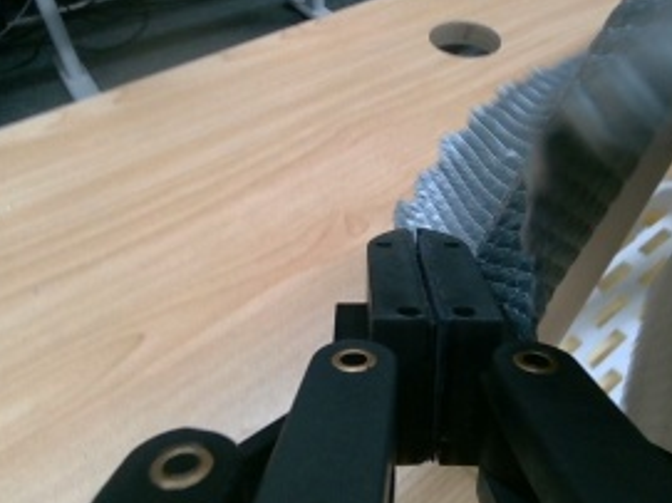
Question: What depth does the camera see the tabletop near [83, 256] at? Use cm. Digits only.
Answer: 24.0

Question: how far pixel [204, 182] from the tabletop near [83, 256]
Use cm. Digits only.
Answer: 6.6

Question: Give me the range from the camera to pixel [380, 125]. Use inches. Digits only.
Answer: 11.8

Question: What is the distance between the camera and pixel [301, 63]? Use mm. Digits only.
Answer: 341

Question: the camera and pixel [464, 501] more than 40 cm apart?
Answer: No

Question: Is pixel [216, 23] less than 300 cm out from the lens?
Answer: Yes

